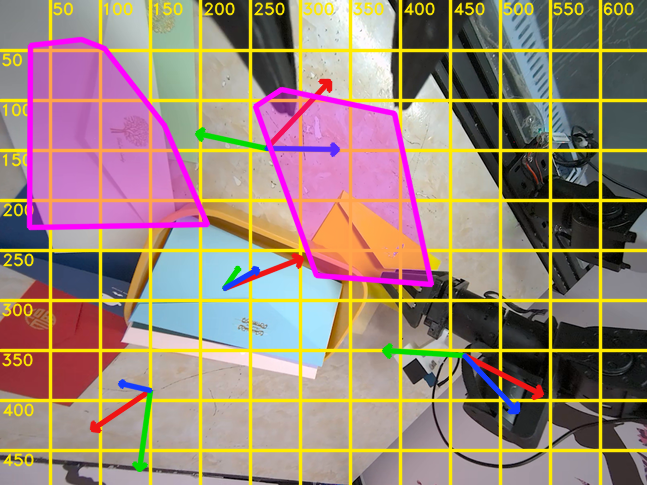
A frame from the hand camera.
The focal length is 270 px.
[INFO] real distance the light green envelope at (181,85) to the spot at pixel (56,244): 197 millimeters
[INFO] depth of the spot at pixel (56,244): 299 millimeters
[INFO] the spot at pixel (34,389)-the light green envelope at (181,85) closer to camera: the light green envelope at (181,85)
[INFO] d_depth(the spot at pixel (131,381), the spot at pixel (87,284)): 76 millimeters
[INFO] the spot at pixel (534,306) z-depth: 636 millimeters
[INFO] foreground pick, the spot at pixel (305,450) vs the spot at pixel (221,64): the spot at pixel (221,64)
